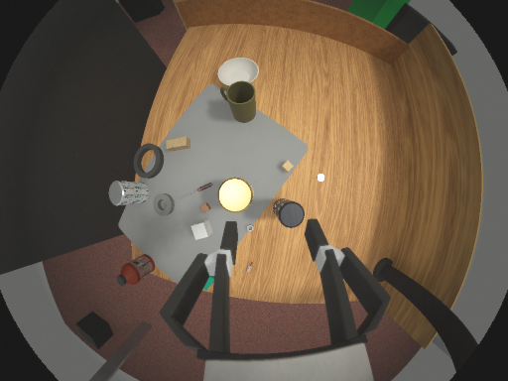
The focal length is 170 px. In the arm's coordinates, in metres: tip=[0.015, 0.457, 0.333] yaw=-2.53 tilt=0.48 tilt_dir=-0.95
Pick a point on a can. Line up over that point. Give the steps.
Can: pixel (289, 212)
Spot straight below the gripper: (262, 203)
Gap right in the image ≈ 0.048 m
Gap up in the image ≈ -0.009 m
Image right, in the arm's axes = (cos(yaw), sin(yaw)) = (cos(-2.53), sin(-2.53)) = (-0.819, -0.574)
Image up, in the arm's axes = (-sin(yaw), cos(yaw)) = (0.574, -0.819)
Move = gap right × image right + gap up × image up = 0.048 × (-0.819, -0.574) + (-0.009) × (0.574, -0.819) = (-0.044, -0.020) m
Target = tip + move = (0.015, 0.457) + (-0.044, -0.020) = (-0.029, 0.437) m
Length of the move = √((-0.044)² + (-0.020)²) = 0.048 m
Already lined up (within 0.02 m)? 0.048 ≥ 0.02, so no
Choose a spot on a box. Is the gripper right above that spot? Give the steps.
Box: pixel (178, 144)
Spot straight below the gripper: (262, 203)
Gap right in the image ≈ -0.228 m
Gap up in the image ≈ 0.166 m
Image right, in the arm's axes = (cos(yaw), sin(yaw)) = (cos(-2.53), sin(-2.53)) = (-0.819, -0.574)
Image up, in the arm's axes = (-sin(yaw), cos(yaw)) = (0.574, -0.819)
Move = gap right × image right + gap up × image up = -0.228 × (-0.819, -0.574) + 0.166 × (0.574, -0.819) = (0.282, -0.005) m
Target = tip + move = (0.015, 0.457) + (0.282, -0.005) = (0.297, 0.452) m
Length of the move = √(0.282² + (-0.005)²) = 0.282 m
Lined up (within 0.02 m)? 0.282 ≥ 0.02, so no
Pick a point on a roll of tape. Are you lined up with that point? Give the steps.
Roll of tape: pixel (160, 207)
Spot straight below the gripper: (262, 203)
Gap right in the image ≈ -0.302 m
Gap up in the image ≈ -0.011 m
Image right, in the arm's axes = (cos(yaw), sin(yaw)) = (cos(-2.53), sin(-2.53)) = (-0.819, -0.574)
Image up, in the arm's axes = (-sin(yaw), cos(yaw)) = (0.574, -0.819)
Move = gap right × image right + gap up × image up = -0.302 × (-0.819, -0.574) + (-0.011) × (0.574, -0.819) = (0.241, 0.182) m
Target = tip + move = (0.015, 0.457) + (0.241, 0.182) = (0.256, 0.639) m
Length of the move = √(0.241² + 0.182²) = 0.302 m
Lined up (within 0.02 m)? 0.302 ≥ 0.02, so no
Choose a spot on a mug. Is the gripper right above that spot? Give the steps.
Mug: pixel (241, 95)
Spot straight below the gripper: (262, 203)
Gap right in the image ≈ -0.050 m
Gap up in the image ≈ 0.291 m
Image right, in the arm's axes = (cos(yaw), sin(yaw)) = (cos(-2.53), sin(-2.53)) = (-0.819, -0.574)
Image up, in the arm's axes = (-sin(yaw), cos(yaw)) = (0.574, -0.819)
Move = gap right × image right + gap up × image up = -0.050 × (-0.819, -0.574) + 0.291 × (0.574, -0.819) = (0.208, -0.210) m
Target = tip + move = (0.015, 0.457) + (0.208, -0.210) = (0.223, 0.247) m
Length of the move = √(0.208² + (-0.210)²) = 0.296 m
Lined up (within 0.02 m)? 0.296 ≥ 0.02, so no
